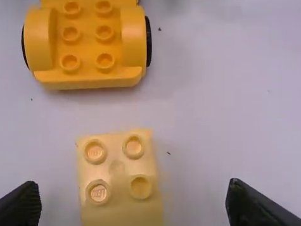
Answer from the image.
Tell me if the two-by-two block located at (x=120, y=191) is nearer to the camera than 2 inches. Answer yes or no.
no
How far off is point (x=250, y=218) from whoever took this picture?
It's about 3.1 inches away.
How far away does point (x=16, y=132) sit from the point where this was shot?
It's roughly 4.8 inches from the lens.
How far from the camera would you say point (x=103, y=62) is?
Approximately 4.6 inches.
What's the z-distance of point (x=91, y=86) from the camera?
Roughly 4.7 inches from the viewpoint.
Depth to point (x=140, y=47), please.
About 4.5 inches from the camera.
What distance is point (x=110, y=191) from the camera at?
Roughly 3.8 inches.
